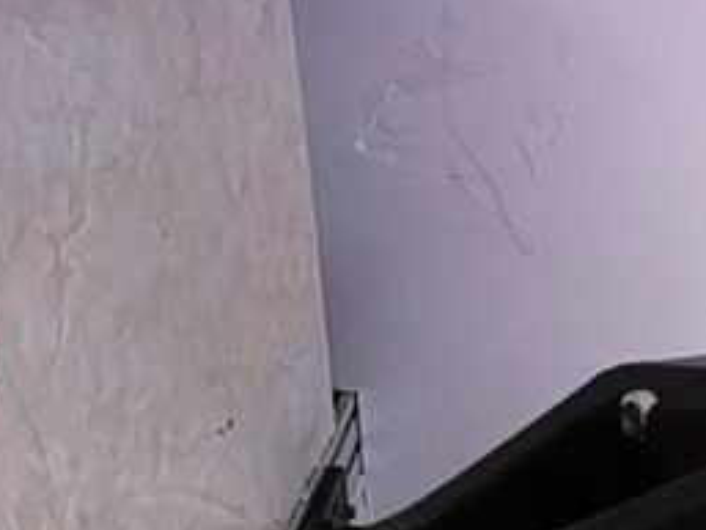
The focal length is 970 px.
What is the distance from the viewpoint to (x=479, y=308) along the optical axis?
0.738m

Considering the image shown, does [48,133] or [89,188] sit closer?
[48,133]

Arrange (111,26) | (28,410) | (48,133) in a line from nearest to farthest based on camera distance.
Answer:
(28,410) < (48,133) < (111,26)

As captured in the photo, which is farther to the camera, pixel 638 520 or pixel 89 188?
pixel 89 188

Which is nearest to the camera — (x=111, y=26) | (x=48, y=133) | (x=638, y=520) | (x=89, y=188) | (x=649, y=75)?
(x=638, y=520)

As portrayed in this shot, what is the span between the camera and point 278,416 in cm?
54.5

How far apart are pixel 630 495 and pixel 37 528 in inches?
7.74

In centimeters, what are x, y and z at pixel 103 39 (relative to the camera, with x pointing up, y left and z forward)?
(8.1, 8.7, 33.0)

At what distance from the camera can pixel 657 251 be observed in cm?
70.9

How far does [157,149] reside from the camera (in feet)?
1.240

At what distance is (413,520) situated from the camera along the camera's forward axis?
0.334 feet

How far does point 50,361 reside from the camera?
0.910 feet

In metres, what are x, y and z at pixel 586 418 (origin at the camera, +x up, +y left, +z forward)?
(-0.018, -0.029, 0.116)

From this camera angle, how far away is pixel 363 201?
0.738 meters

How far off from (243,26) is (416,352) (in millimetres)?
325

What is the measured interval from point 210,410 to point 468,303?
35.3cm

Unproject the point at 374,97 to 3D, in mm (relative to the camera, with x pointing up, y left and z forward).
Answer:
(125, -17, 723)

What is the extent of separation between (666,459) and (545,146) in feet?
2.037

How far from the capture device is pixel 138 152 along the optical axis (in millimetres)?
360

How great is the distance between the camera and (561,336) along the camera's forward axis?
2.403 ft

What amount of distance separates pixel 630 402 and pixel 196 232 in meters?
0.325

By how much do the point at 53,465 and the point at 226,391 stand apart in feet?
0.578
